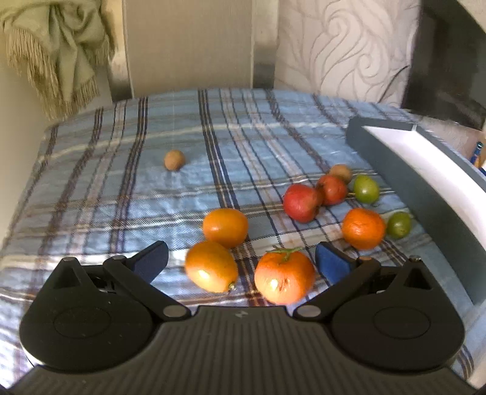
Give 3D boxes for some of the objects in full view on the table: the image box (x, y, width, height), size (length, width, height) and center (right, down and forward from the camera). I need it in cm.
- red fruit: [283, 184, 38, 39], [3.1, 2.1, 2.6], [4.9, 0.9, 19.2] cm

